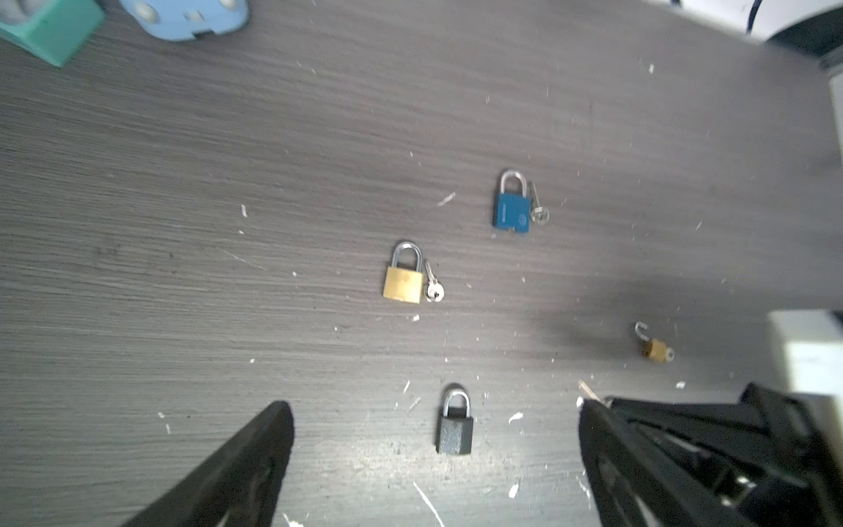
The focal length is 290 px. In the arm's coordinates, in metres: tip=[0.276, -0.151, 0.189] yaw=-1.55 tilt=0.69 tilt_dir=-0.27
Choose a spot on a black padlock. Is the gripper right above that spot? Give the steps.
Black padlock: at (455, 431)
Going straight down, the gripper lands at: (383, 351)
Error right in the picture ≈ 0.065 m
Error up in the picture ≈ -0.065 m
Picture right, in the arm's axes = (cos(yaw), sin(yaw)) = (cos(-1.55), sin(-1.55)) = (0.021, -1.000)
Picture up, in the arm's axes = (-sin(yaw), cos(yaw)) = (1.000, 0.021)
Move = error right × picture right + error up × picture up = 0.065 × (0.021, -1.000) + (-0.065) × (1.000, 0.021) = (-0.064, -0.066) m
New position = tip + move = (0.276, -0.151) + (-0.064, -0.066) = (0.212, -0.217) m
Distance to move = √((-0.064)² + (-0.066)²) = 0.092 m
Lined up (within 0.02 m)? 0.092 ≥ 0.02, so no
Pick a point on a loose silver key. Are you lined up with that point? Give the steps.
Loose silver key: at (433, 288)
Going straight down, the gripper lands at: (383, 351)
Error right in the picture ≈ 0.047 m
Error up in the picture ≈ 0.054 m
Picture right, in the arm's axes = (cos(yaw), sin(yaw)) = (cos(-1.55), sin(-1.55)) = (0.021, -1.000)
Picture up, in the arm's axes = (-sin(yaw), cos(yaw)) = (1.000, 0.021)
Move = error right × picture right + error up × picture up = 0.047 × (0.021, -1.000) + 0.054 × (1.000, 0.021) = (0.055, -0.046) m
New position = tip + move = (0.276, -0.151) + (0.055, -0.046) = (0.331, -0.197) m
Distance to move = √(0.055² + (-0.046)²) = 0.072 m
Lined up (within 0.02 m)? 0.072 ≥ 0.02, so no
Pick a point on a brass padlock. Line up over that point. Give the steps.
Brass padlock: at (402, 284)
Going straight down, the gripper lands at: (383, 351)
Error right in the picture ≈ 0.016 m
Error up in the picture ≈ 0.057 m
Picture right, in the arm's axes = (cos(yaw), sin(yaw)) = (cos(-1.55), sin(-1.55)) = (0.021, -1.000)
Picture up, in the arm's axes = (-sin(yaw), cos(yaw)) = (1.000, 0.021)
Move = error right × picture right + error up × picture up = 0.016 × (0.021, -1.000) + 0.057 × (1.000, 0.021) = (0.057, -0.015) m
New position = tip + move = (0.276, -0.151) + (0.057, -0.015) = (0.333, -0.166) m
Distance to move = √(0.057² + (-0.015)²) = 0.059 m
Lined up already (within 0.02 m)? 0.059 ≥ 0.02, so no
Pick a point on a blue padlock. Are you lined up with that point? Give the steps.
Blue padlock: at (511, 212)
Going straight down, the gripper lands at: (383, 351)
Error right in the picture ≈ 0.129 m
Error up in the picture ≈ 0.127 m
Picture right, in the arm's axes = (cos(yaw), sin(yaw)) = (cos(-1.55), sin(-1.55)) = (0.021, -1.000)
Picture up, in the arm's axes = (-sin(yaw), cos(yaw)) = (1.000, 0.021)
Move = error right × picture right + error up × picture up = 0.129 × (0.021, -1.000) + 0.127 × (1.000, 0.021) = (0.130, -0.126) m
New position = tip + move = (0.276, -0.151) + (0.130, -0.126) = (0.406, -0.277) m
Distance to move = √(0.130² + (-0.126)²) = 0.181 m
Lined up (within 0.02 m)? 0.181 ≥ 0.02, so no
